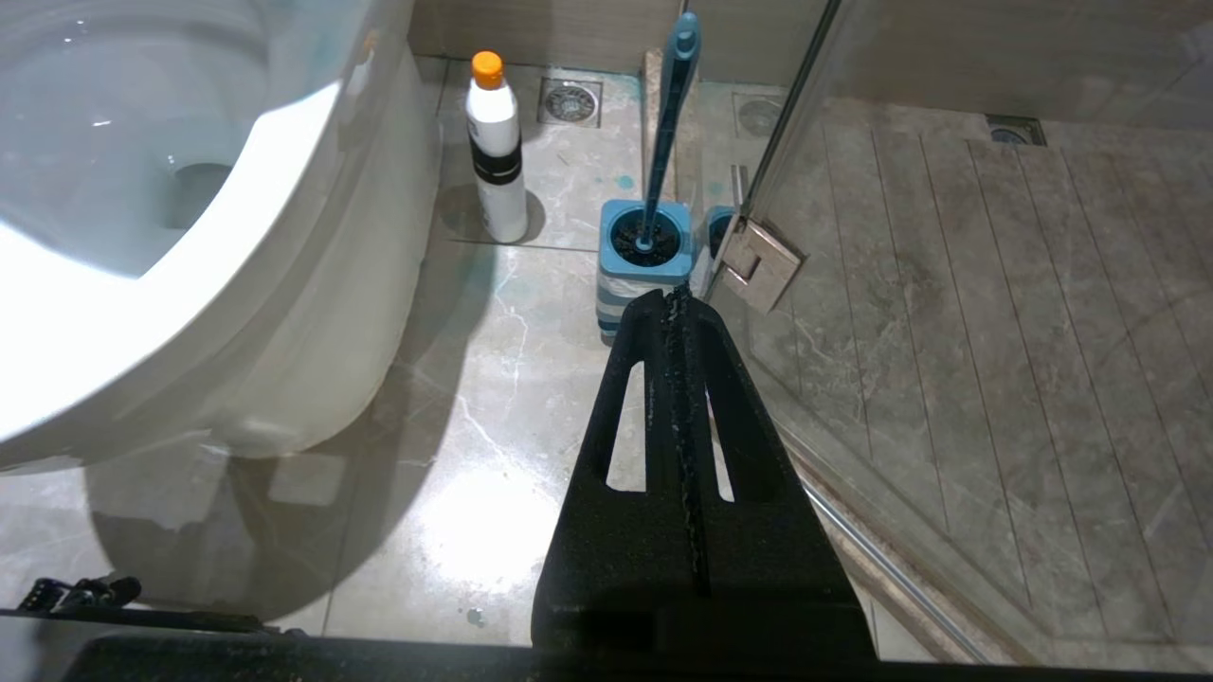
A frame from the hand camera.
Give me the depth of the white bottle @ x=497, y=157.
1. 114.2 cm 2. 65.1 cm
2
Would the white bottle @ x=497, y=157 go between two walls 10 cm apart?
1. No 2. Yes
2
